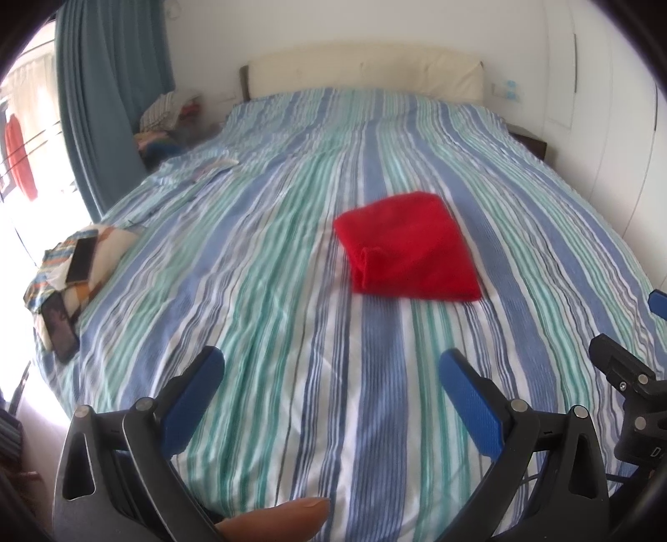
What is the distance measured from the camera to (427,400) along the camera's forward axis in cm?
22.9

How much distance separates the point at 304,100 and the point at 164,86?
1.408 meters

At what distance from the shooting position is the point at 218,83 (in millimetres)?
1449

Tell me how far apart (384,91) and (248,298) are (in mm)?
1486

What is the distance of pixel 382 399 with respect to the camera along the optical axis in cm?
23.7

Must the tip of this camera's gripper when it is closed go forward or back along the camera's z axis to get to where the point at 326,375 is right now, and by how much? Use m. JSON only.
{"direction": "forward", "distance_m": 0.129}

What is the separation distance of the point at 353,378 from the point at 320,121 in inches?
50.29

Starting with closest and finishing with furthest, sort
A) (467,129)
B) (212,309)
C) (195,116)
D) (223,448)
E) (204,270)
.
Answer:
(223,448) < (212,309) < (204,270) < (467,129) < (195,116)

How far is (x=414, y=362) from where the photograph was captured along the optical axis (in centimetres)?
26.3

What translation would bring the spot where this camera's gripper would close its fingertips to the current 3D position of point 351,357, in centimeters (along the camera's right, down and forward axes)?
(2.4, 5.4, 14.4)

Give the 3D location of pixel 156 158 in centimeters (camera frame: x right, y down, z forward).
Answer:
(-128.2, -87.9, 143.6)

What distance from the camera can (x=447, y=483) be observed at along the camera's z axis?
0.160 metres

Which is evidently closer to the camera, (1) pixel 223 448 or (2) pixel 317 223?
(1) pixel 223 448

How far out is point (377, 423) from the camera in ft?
0.716

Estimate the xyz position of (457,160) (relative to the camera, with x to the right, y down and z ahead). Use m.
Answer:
(0.402, -0.365, 0.669)

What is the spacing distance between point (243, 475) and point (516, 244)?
0.529 m

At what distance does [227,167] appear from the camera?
0.782 meters

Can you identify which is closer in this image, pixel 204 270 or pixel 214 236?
pixel 204 270

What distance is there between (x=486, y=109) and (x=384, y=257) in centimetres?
154.8

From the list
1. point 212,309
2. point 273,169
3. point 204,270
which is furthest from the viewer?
point 273,169

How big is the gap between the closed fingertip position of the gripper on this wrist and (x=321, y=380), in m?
0.146

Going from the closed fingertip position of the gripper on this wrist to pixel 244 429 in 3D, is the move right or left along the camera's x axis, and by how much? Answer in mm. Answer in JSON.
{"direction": "left", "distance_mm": 88}

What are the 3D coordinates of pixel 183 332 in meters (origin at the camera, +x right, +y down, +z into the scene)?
(-0.205, 0.078, 0.312)

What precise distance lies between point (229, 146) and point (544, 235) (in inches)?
48.54

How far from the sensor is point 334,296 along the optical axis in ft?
1.116

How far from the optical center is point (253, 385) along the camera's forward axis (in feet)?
0.833

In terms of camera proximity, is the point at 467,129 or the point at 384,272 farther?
the point at 467,129
